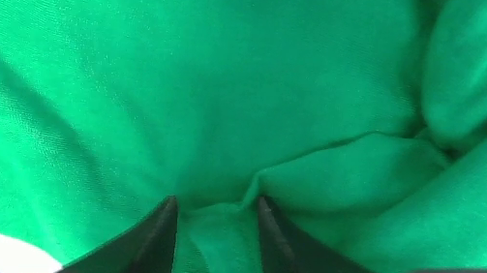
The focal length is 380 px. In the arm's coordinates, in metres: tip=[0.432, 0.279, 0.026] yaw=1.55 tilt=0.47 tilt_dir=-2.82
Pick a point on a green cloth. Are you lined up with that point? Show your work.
Green cloth: at (330, 67)
Going straight down, the gripper lands at: (216, 203)
Offset right in the picture ≈ 0.037 m
Offset up in the picture ≈ 0.055 m
Picture right, in the arm's axes = (cos(yaw), sin(yaw)) = (cos(1.55), sin(1.55)) = (0.021, 1.000)
Picture up, in the arm's axes = (-sin(yaw), cos(yaw)) = (-1.000, 0.021)
Move = offset right × picture right + offset up × picture up = 0.037 × (0.021, 1.000) + 0.055 × (-1.000, 0.021) = (-0.054, 0.038) m
Goal = tip + move = (0.432, 0.279) + (-0.054, 0.038) = (0.378, 0.317) m
Length of the move = √((-0.054)² + 0.038²) = 0.066 m
Lined up (within 0.02 m)? 0.066 ≥ 0.02, so no
